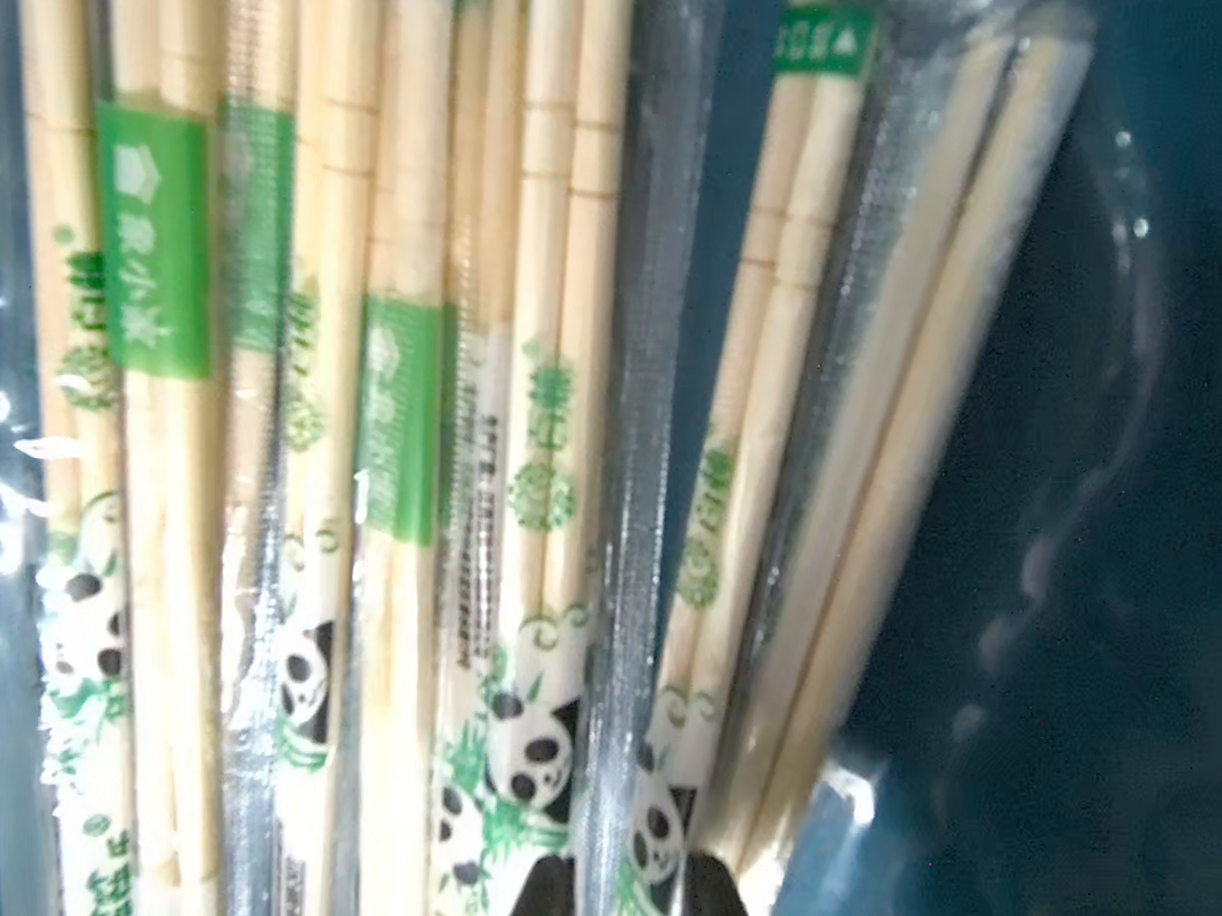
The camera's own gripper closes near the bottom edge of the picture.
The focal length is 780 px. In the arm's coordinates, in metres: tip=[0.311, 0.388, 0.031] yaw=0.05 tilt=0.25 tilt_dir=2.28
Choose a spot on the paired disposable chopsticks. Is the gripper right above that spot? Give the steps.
Paired disposable chopsticks: pixel (661, 788)
Where the gripper would land: (633, 863)
Gap right in the picture ≈ 0.003 m
Gap up in the picture ≈ 0.011 m
Picture right, in the arm's axes = (cos(yaw), sin(yaw)) = (cos(0.05), sin(0.05)) = (0.999, 0.050)
Picture up, in the arm's axes = (-sin(yaw), cos(yaw)) = (-0.050, 0.999)
Move = gap right * picture right + gap up * picture up = 0.003 * (0.999, 0.050) + 0.011 * (-0.050, 0.999) = (0.002, 0.011) m
Goal = tip + move = (0.311, 0.388) + (0.002, 0.011) = (0.313, 0.399) m
Length of the move = sqrt(0.002^2 + 0.011^2) = 0.011 m
Lined up (within 0.02 m)? 0.011 < 0.02, so yes
